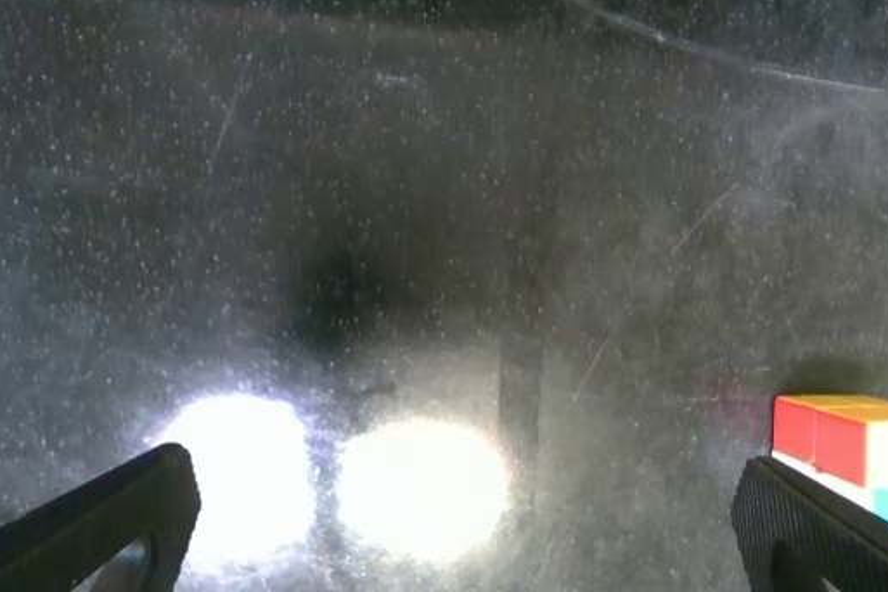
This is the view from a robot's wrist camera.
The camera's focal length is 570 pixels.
Q: How far ahead along the tool axis is the multicoloured puzzle cube @ (887, 450) from the TCP? Roughly is fine.
A: 0.09 m.
Q: Looking at the image, is the multicoloured puzzle cube @ (887, 450) situated on the gripper's left or right?
A: Right.
